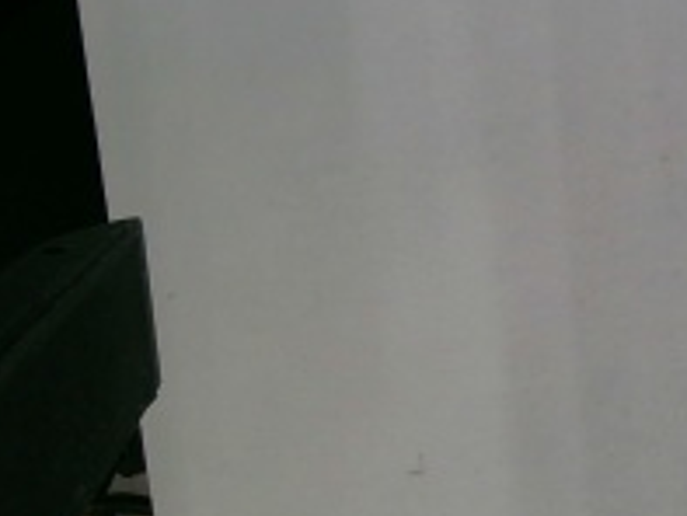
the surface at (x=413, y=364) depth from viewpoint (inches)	11
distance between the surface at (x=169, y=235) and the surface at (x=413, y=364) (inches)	4
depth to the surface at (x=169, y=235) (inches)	11
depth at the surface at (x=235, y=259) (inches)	11
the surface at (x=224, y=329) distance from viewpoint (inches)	11
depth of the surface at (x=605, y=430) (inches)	10
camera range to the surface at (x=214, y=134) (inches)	11
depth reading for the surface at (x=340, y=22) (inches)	10
